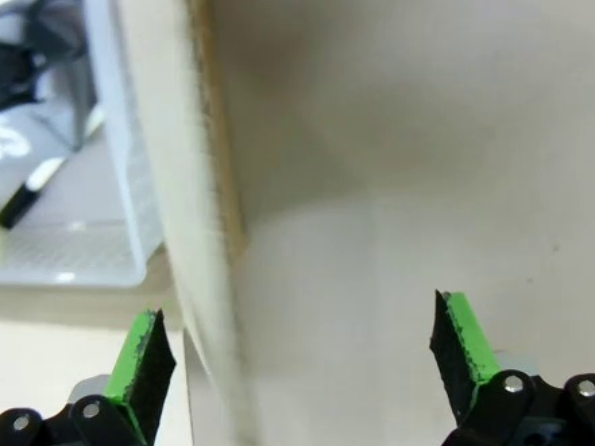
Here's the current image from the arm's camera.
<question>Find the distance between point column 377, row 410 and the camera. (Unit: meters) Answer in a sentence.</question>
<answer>Along the camera's viewing axis, point column 377, row 410 is 0.329 m out.</answer>
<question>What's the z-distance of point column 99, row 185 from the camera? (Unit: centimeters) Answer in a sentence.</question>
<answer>The camera is separated from point column 99, row 185 by 29.3 cm.</answer>
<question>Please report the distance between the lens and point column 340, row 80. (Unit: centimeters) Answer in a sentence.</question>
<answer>The camera is separated from point column 340, row 80 by 25.6 cm.</answer>
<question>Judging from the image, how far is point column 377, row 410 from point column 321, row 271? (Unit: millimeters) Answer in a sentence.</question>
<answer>Point column 377, row 410 and point column 321, row 271 are 116 mm apart.</answer>
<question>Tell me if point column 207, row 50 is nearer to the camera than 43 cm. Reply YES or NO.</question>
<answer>YES.</answer>
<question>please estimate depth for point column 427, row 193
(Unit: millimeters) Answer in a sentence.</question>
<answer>From the viewpoint of this photo, point column 427, row 193 is 271 mm away.</answer>
